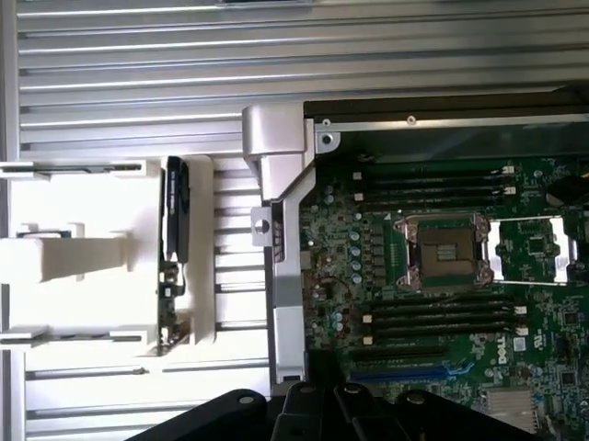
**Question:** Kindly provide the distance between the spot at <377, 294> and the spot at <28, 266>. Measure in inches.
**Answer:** 11.3

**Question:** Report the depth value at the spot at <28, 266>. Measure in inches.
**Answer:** 8.9

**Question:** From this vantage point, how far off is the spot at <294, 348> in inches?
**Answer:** 8.1

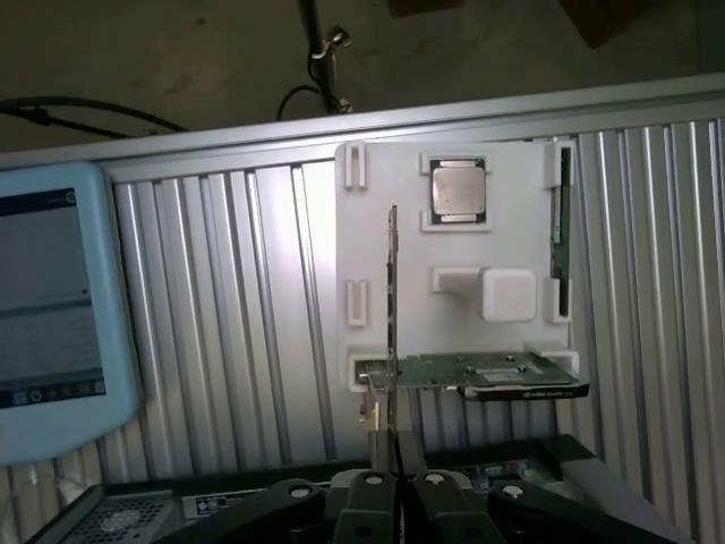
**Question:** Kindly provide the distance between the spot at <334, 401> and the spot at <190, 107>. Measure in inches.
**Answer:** 43.2

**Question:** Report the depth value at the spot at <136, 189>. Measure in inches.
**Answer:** 14.9

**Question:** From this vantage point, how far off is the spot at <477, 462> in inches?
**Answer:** 14.6

